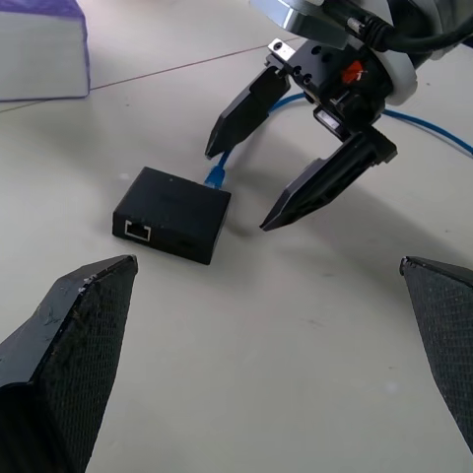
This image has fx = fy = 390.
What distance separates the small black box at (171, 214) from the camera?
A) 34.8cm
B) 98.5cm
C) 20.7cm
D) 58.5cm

C

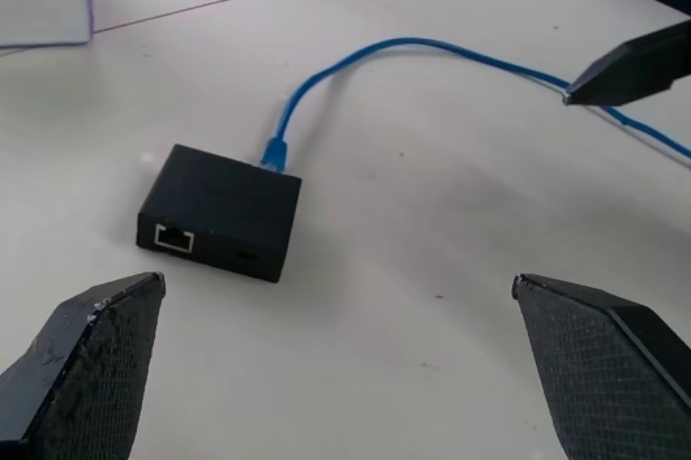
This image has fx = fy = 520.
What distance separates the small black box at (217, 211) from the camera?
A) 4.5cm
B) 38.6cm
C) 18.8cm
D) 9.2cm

C

